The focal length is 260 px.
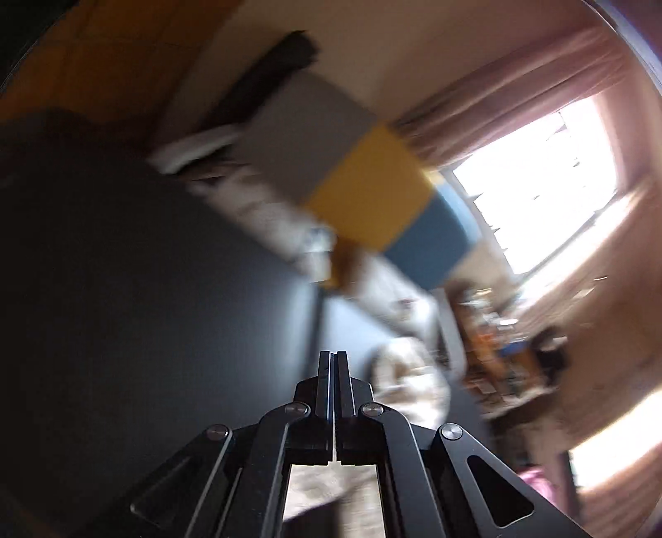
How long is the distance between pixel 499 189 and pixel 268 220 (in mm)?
1333

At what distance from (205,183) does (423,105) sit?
0.948 meters

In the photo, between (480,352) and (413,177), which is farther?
(480,352)

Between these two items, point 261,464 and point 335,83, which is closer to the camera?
point 261,464

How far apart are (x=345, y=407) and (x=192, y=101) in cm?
135.8

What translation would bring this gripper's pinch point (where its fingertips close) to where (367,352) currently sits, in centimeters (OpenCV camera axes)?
(7.7, 9.8, 39.0)

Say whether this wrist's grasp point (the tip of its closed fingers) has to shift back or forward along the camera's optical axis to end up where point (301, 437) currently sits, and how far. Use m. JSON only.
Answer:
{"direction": "back", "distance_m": 0.061}

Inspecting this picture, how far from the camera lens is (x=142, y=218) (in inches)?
12.08

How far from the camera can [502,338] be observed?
4.819 feet

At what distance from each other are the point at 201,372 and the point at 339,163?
825 millimetres

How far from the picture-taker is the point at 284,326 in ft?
1.322

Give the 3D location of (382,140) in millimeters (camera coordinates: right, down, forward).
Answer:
(194, -552, 814)

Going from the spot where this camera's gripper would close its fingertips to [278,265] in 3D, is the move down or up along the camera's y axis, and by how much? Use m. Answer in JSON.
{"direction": "up", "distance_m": 0.080}

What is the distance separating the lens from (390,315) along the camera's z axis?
93.0 centimetres

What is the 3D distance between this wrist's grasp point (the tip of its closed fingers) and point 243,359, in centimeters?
22.6

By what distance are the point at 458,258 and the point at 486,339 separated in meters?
0.693

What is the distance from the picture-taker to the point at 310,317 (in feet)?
1.519

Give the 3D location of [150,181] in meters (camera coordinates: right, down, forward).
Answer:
(-0.331, -0.198, 0.351)

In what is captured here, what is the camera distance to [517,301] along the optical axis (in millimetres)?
1520

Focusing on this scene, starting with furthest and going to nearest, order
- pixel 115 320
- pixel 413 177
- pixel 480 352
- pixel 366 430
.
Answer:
pixel 480 352
pixel 413 177
pixel 115 320
pixel 366 430

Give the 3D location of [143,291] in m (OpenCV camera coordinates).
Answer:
(-0.237, 0.003, 0.259)

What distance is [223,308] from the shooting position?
1.114 ft

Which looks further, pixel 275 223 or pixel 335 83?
pixel 335 83

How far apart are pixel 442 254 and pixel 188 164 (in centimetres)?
108.0

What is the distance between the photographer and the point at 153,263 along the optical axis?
0.290 meters

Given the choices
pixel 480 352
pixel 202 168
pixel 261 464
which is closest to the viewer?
pixel 261 464

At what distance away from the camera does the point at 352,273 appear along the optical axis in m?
0.925
